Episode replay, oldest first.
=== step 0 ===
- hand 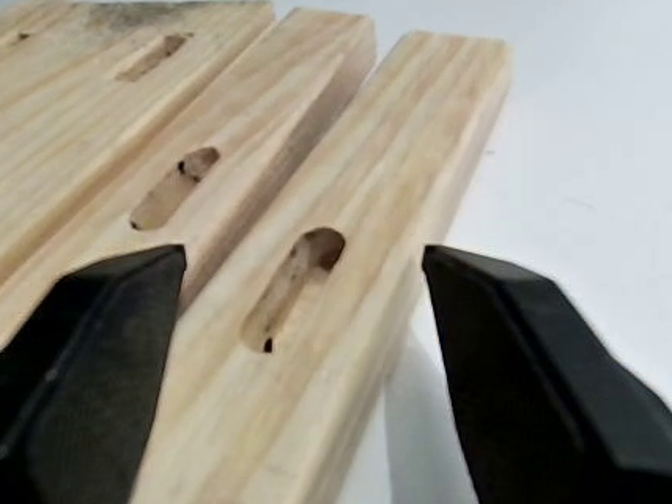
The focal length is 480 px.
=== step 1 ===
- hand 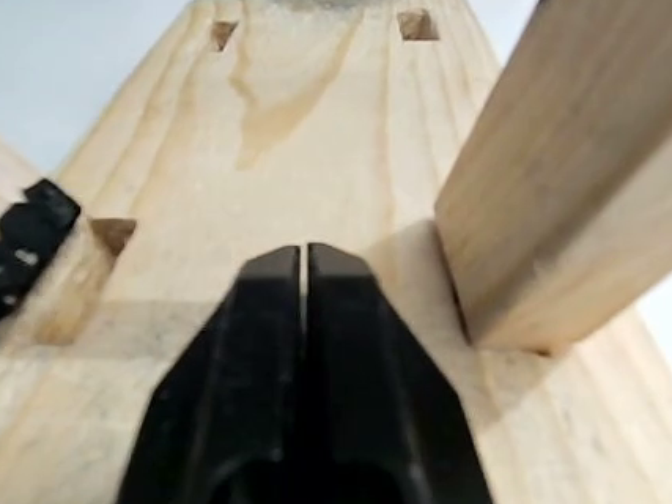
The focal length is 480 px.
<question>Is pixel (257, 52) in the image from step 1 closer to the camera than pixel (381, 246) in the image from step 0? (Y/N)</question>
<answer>N</answer>
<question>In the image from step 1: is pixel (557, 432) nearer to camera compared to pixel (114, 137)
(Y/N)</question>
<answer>Y</answer>
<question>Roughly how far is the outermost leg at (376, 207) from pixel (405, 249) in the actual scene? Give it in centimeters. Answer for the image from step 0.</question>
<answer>1.4 centimetres</answer>
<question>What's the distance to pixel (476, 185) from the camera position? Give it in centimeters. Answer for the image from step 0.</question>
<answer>13.6 centimetres</answer>
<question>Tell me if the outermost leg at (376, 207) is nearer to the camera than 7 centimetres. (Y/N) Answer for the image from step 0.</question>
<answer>N</answer>
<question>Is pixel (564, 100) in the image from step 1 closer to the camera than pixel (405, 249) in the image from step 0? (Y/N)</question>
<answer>Y</answer>
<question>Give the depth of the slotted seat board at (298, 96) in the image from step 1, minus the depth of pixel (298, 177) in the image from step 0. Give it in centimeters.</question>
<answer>5.6 centimetres</answer>
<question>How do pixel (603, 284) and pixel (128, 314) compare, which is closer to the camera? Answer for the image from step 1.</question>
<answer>pixel (603, 284)</answer>
